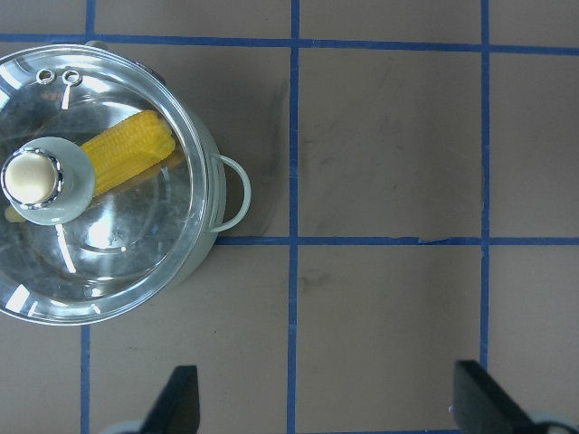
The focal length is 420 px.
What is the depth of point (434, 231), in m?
0.511
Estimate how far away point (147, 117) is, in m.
0.406
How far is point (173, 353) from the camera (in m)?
0.496
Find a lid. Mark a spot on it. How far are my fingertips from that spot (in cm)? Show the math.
Where the fingertips would meet: at (323, 371), depth ≈ 16.0 cm
Lid: at (137, 261), depth ≈ 42.9 cm
Ahead = object depth − fingertip depth = 42.9 − 16.0 = 26.9 cm
Right of the fingertips ≈ -17.3 cm
Down from the fingertips ≈ -1.1 cm
Distance = √(ahead² + right² + down²) = √(26.9² + (-17.3)² + (-1.1)²) = 32.0 cm
